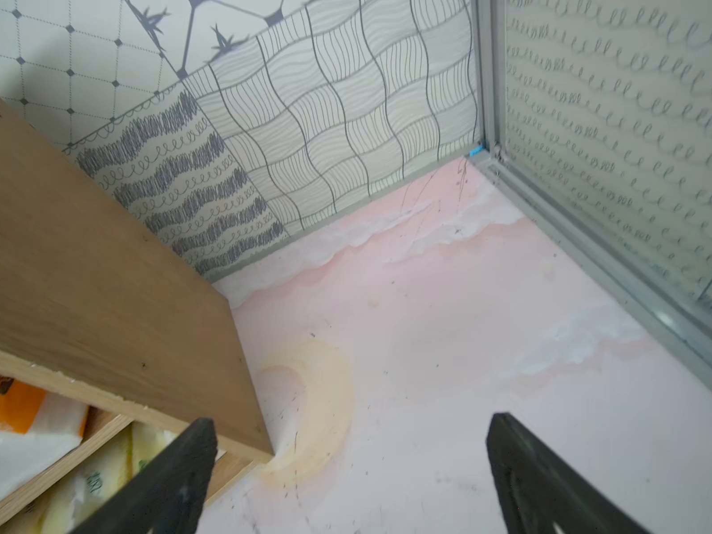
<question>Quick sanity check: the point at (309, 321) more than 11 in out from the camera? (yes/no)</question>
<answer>Yes</answer>
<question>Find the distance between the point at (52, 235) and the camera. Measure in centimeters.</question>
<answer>About 22.0 cm</answer>
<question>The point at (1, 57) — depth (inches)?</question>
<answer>About 12.5 in</answer>
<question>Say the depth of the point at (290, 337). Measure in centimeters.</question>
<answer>About 40.7 cm</answer>
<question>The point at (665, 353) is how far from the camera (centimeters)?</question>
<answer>About 25.7 cm</answer>
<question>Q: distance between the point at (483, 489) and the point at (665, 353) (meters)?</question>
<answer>About 0.186 m</answer>
